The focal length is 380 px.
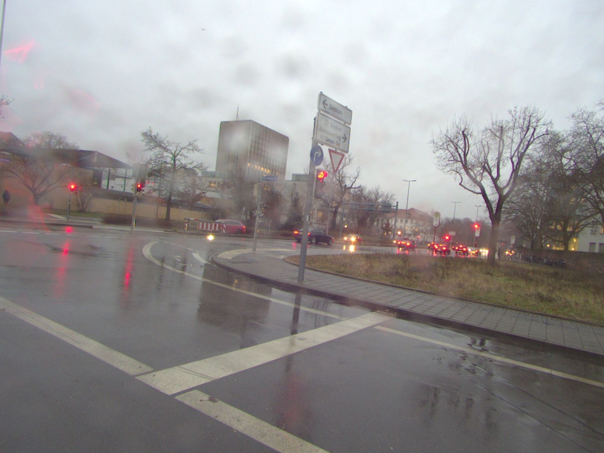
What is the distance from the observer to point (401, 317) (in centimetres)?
829

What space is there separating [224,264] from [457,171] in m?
20.9

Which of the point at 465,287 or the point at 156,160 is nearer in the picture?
the point at 465,287

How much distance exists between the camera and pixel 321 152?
36.9ft

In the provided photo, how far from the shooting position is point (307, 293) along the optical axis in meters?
9.86

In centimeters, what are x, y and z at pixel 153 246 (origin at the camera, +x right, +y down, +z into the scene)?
(-613, 81, 1595)

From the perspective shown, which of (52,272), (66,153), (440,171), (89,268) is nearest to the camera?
(52,272)

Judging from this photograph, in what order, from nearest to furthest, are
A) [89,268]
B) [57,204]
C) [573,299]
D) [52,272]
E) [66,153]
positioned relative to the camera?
[52,272]
[89,268]
[573,299]
[66,153]
[57,204]

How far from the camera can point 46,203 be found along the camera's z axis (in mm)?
50589

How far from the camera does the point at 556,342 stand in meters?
6.96

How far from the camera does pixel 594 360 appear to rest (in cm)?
644

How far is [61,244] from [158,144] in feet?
142

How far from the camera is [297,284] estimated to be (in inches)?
409

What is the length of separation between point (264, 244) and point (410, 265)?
35.5 ft

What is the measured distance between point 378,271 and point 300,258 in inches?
146

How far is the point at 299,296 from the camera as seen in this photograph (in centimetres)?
944

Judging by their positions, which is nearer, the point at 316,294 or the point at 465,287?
the point at 316,294

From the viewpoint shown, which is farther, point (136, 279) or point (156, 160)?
point (156, 160)

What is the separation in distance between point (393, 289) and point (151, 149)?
49302 millimetres

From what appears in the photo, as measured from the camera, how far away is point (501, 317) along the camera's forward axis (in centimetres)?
864

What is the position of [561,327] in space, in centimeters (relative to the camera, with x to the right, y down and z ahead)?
(584, 218, 827)

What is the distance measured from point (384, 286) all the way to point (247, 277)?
415cm

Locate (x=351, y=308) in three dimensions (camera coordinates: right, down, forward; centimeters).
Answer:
(112, 179, 854)
